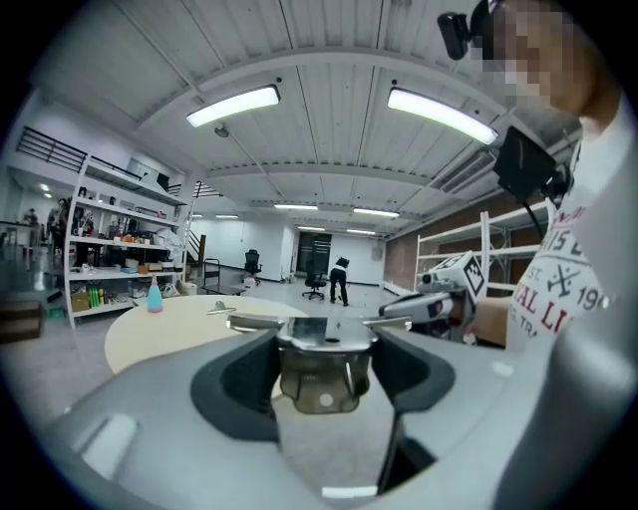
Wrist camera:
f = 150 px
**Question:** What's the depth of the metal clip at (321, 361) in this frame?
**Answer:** 0.2ft

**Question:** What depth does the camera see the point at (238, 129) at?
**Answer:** 5.4ft

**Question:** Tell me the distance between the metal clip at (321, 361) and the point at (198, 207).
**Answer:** 23.3ft

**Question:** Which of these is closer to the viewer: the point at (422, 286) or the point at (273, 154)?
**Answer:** the point at (422, 286)

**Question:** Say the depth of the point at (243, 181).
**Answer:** 10.7ft

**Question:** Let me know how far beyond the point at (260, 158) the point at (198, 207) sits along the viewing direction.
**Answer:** 8.0ft

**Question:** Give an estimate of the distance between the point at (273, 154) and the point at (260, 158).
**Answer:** 1.0ft

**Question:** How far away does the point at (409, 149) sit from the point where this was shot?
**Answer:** 5.9ft

